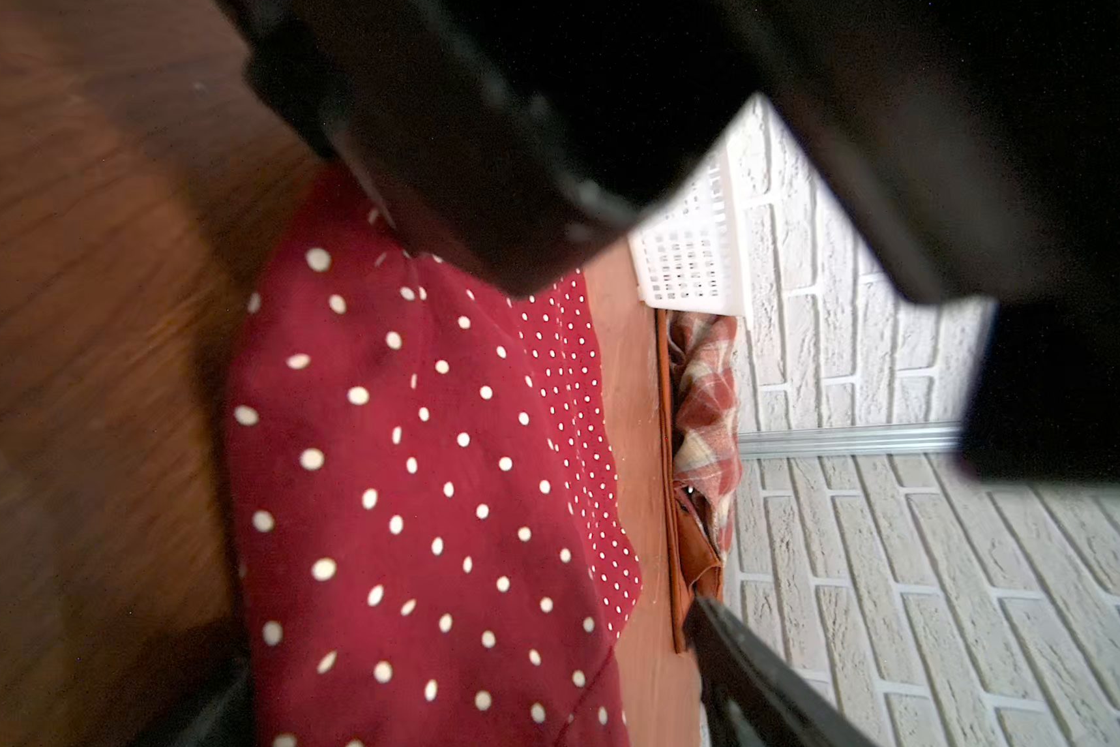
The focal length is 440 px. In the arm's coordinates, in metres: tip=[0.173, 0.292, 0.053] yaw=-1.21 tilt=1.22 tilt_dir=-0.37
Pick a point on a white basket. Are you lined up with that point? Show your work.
White basket: at (685, 246)
Spot straight below the gripper: (362, 609)
Offset right in the picture ≈ 0.310 m
Offset up in the picture ≈ 0.263 m
Picture right, in the arm's axes = (cos(yaw), sin(yaw)) = (cos(-1.21), sin(-1.21)) = (0.353, -0.936)
Picture up, in the arm's axes = (-sin(yaw), cos(yaw)) = (0.936, 0.353)
Move = offset right × picture right + offset up × picture up = 0.310 × (0.353, -0.936) + 0.263 × (0.936, 0.353) = (0.356, -0.197) m
Target = tip + move = (0.173, 0.292) + (0.356, -0.197) = (0.529, 0.095) m
Distance to move = √(0.356² + (-0.197)²) = 0.407 m
Lined up (within 0.02 m)? 0.407 ≥ 0.02, so no
